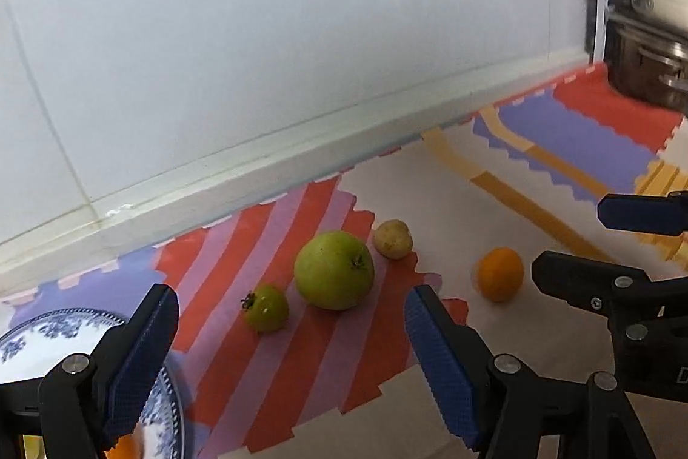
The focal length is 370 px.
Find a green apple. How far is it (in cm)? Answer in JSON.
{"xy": [333, 266], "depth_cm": 20.9}
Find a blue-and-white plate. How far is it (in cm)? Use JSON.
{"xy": [40, 342], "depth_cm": 22.5}
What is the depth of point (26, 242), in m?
0.265
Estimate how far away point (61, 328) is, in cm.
23.5
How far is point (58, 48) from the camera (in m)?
0.211
